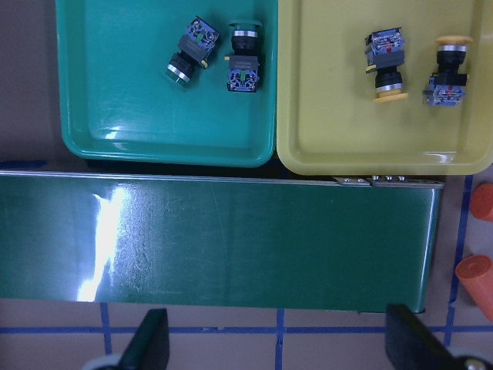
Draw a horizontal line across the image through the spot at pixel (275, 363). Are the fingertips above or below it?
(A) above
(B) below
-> A
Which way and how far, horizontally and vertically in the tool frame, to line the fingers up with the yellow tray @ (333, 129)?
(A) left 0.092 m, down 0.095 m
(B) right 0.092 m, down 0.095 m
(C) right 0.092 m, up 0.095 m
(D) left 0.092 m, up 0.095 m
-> C
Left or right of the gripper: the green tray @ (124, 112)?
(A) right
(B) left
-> B
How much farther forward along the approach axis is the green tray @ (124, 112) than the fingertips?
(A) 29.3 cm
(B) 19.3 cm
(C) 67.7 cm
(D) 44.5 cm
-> A
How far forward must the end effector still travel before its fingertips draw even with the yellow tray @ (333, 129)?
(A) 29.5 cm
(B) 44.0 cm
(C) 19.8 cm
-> A
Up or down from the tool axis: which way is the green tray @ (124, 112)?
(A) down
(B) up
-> B
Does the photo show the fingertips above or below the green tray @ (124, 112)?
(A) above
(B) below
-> B
